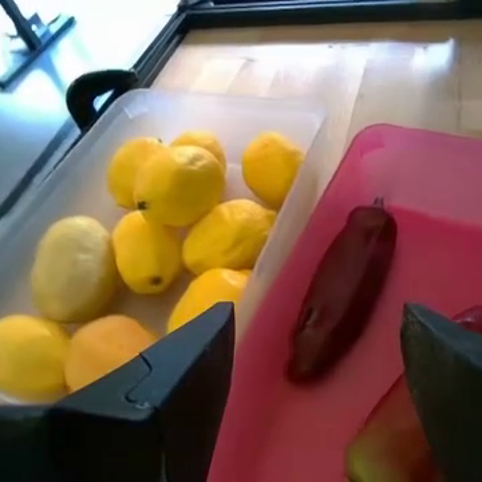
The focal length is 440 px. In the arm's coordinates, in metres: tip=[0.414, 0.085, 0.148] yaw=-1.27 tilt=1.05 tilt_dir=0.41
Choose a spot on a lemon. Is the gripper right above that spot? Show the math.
Lemon: at (20, 343)
Going straight down, the gripper lands at: (353, 449)
Error right in the image ≈ -0.192 m
Error up in the image ≈ 0.064 m
Image right, in the arm's axes = (cos(yaw), sin(yaw)) = (cos(-1.27), sin(-1.27)) = (0.296, -0.955)
Image up, in the arm's axes = (-sin(yaw), cos(yaw)) = (0.955, 0.296)
Move = error right × image right + error up × image up = -0.192 × (0.296, -0.955) + 0.064 × (0.955, 0.296) = (0.004, 0.202) m
New position = tip + move = (0.414, 0.085) + (0.004, 0.202) = (0.418, 0.287) m
Distance to move = √(0.004² + 0.202²) = 0.202 m
Lined up (within 0.02 m)? 0.202 ≥ 0.02, so no
